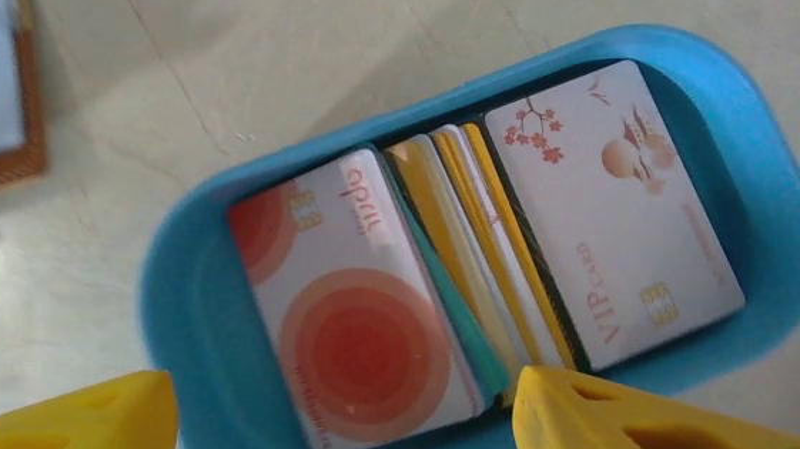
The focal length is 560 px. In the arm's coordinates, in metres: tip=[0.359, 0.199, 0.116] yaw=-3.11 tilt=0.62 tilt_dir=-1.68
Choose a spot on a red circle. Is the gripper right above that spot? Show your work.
Red circle: at (358, 320)
Where the gripper would land: (318, 345)
Error right in the picture ~ 0.012 m
Error up in the picture ~ 0.008 m
Picture right, in the arm's axes = (cos(yaw), sin(yaw)) = (cos(-3.11), sin(-3.11)) = (-1.000, -0.032)
Picture up, in the arm's axes = (-sin(yaw), cos(yaw)) = (0.032, -1.000)
Move = error right * picture right + error up * picture up = 0.012 * (-1.000, -0.032) + 0.008 * (0.032, -1.000) = (-0.012, -0.008) m
Target = tip + move = (0.359, 0.199) + (-0.012, -0.008) = (0.347, 0.191) m
Distance to move = sqrt((-0.012)**2 + (-0.008)**2) = 0.014 m
Lined up (within 0.02 m)? 0.014 < 0.02, so yes
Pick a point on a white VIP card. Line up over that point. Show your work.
White VIP card: at (613, 218)
Where the gripper would land: (318, 345)
Error right in the picture ~ 0.090 m
Error up in the picture ~ 0.038 m
Picture right, in the arm's axes = (cos(yaw), sin(yaw)) = (cos(-3.11), sin(-3.11)) = (-1.000, -0.032)
Picture up, in the arm's axes = (-sin(yaw), cos(yaw)) = (0.032, -1.000)
Move = error right * picture right + error up * picture up = 0.090 * (-1.000, -0.032) + 0.038 * (0.032, -1.000) = (-0.089, -0.041) m
Target = tip + move = (0.359, 0.199) + (-0.089, -0.041) = (0.270, 0.158) m
Distance to move = sqrt((-0.089)**2 + (-0.041)**2) = 0.098 m
Lined up before the move (within 0.02 m)? 0.098 >= 0.02, so no
